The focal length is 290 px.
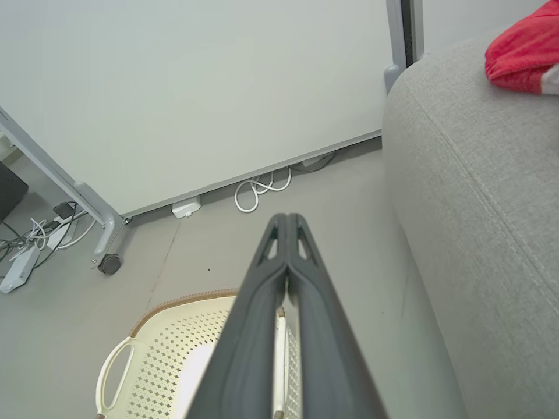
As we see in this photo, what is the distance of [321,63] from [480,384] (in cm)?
66.5

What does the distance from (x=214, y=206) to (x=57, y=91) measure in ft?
1.662

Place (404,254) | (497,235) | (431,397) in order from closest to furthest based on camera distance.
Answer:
1. (497,235)
2. (431,397)
3. (404,254)

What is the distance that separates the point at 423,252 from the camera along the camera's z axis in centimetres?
35.1

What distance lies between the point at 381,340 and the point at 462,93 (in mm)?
405

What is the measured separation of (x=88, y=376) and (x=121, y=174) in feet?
1.780

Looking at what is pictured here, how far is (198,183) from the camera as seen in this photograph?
0.908 metres

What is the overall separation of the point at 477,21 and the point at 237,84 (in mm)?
570

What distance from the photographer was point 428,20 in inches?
23.87

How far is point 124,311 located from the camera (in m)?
0.776

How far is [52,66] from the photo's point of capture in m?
0.658

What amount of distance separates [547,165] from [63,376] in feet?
3.264

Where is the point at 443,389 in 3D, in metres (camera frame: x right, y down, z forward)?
(0.246, 0.271, 0.410)

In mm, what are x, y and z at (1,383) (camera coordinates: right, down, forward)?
(-767, 481, 759)

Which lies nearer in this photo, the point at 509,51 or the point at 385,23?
the point at 509,51

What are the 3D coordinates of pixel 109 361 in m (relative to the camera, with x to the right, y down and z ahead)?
(-0.272, 0.243, 0.455)

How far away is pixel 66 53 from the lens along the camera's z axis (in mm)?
640

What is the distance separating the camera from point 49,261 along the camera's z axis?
1121 mm

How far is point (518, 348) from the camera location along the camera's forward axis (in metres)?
0.174

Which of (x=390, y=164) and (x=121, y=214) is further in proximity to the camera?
(x=121, y=214)

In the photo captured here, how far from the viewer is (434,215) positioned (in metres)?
0.286

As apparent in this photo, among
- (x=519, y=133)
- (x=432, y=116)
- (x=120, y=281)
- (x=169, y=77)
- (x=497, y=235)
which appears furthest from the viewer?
(x=120, y=281)

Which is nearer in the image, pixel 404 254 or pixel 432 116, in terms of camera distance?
pixel 432 116
